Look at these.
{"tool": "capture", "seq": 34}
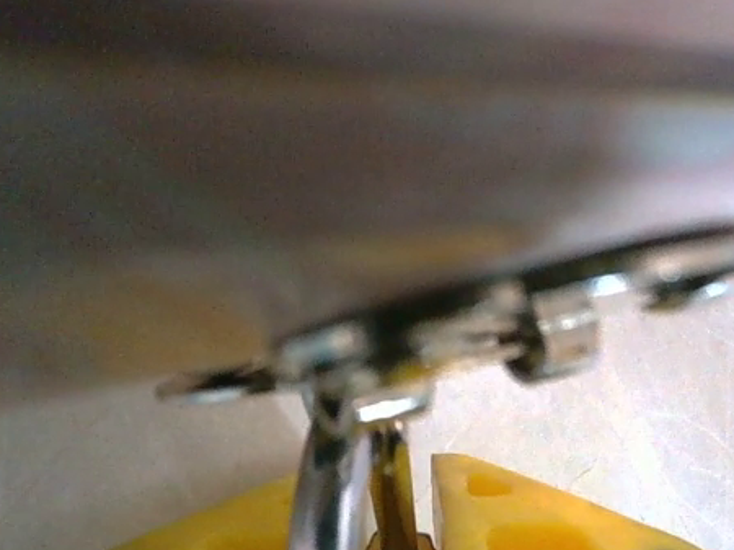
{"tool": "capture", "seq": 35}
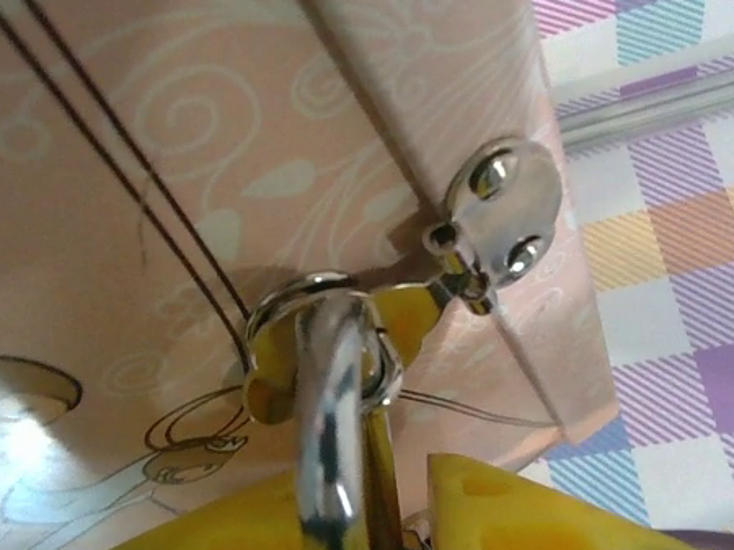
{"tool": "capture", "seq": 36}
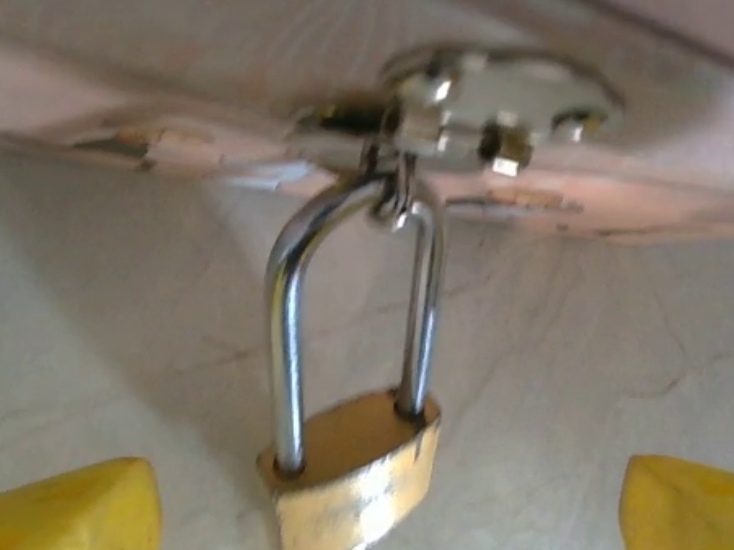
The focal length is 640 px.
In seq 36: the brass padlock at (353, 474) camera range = 9.5 cm
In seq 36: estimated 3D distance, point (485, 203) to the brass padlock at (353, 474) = 5.5 cm
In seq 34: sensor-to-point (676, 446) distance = 13.6 cm
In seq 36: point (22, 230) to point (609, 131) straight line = 8.7 cm
